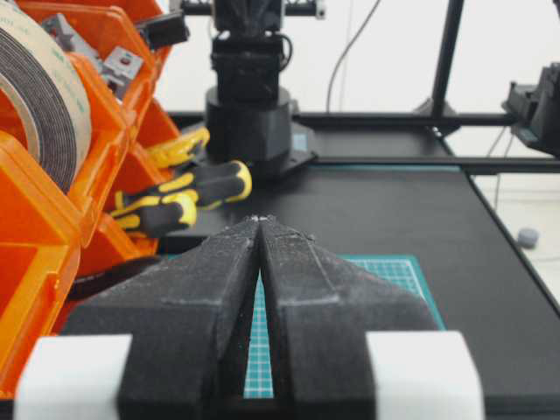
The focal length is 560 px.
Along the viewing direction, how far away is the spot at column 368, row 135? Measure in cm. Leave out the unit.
90
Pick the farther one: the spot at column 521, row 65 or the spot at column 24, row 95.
spot at column 521, row 65
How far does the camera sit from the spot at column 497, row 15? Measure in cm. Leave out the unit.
179
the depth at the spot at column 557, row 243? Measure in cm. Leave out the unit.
188
